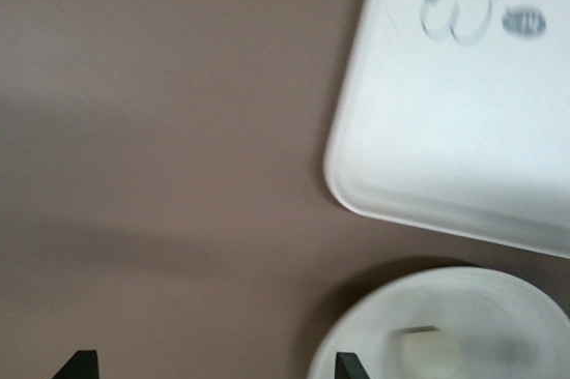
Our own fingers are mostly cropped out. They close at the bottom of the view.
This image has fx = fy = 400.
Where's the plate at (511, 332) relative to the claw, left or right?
right

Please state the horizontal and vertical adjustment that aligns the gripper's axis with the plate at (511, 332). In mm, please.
right by 215; down by 33

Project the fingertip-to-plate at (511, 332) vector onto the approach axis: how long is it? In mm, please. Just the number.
136

